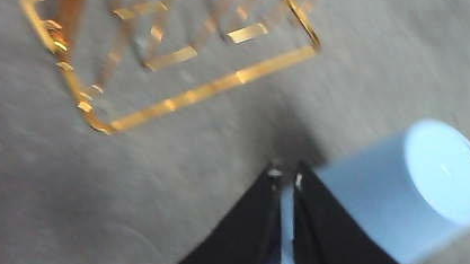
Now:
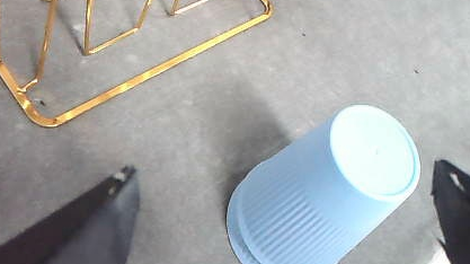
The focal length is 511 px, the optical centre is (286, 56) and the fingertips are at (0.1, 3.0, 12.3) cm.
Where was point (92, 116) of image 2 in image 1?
[145, 127]
